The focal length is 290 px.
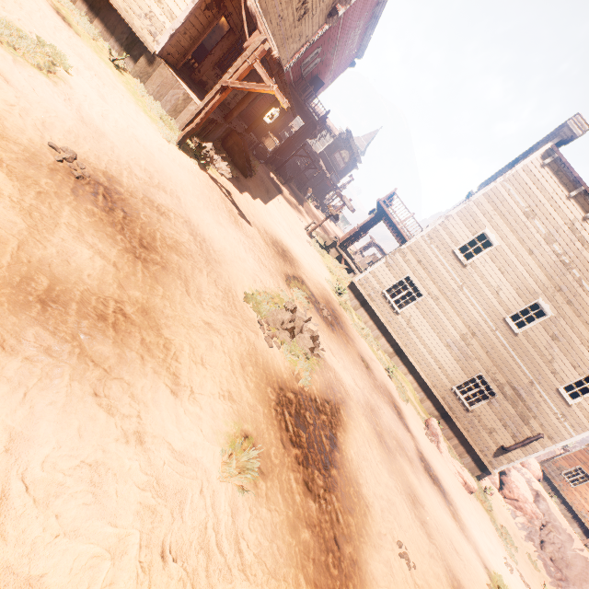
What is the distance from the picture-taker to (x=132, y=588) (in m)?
1.97

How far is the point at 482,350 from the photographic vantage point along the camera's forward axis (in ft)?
47.4

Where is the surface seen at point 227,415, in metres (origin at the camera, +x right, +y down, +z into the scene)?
(-0.83, 1.50, 3.65)

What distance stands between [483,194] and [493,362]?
8.03 meters

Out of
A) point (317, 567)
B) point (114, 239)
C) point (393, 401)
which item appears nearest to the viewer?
point (317, 567)

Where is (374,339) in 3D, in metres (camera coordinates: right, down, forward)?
(4.00, 2.25, 14.81)

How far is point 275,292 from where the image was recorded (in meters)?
7.79

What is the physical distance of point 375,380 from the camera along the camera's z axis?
1077 cm

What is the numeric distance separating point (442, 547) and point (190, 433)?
7028 mm

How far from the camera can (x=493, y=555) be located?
969 cm

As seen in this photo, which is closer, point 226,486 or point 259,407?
point 226,486

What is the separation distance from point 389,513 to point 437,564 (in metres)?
1.65

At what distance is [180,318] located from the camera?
4031 millimetres

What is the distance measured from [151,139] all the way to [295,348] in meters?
6.09

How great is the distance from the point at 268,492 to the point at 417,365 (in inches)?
537

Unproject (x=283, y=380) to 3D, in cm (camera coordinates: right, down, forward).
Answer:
(-19, 154, 527)

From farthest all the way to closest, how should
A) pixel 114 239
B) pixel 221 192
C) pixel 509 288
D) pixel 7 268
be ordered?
pixel 509 288 > pixel 221 192 > pixel 114 239 > pixel 7 268

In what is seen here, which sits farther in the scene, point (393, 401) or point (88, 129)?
point (393, 401)

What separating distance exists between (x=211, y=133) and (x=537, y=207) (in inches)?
566

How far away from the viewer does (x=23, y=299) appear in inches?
99.7

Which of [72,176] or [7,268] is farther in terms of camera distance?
[72,176]

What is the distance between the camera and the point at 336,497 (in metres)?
4.48

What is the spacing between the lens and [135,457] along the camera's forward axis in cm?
248
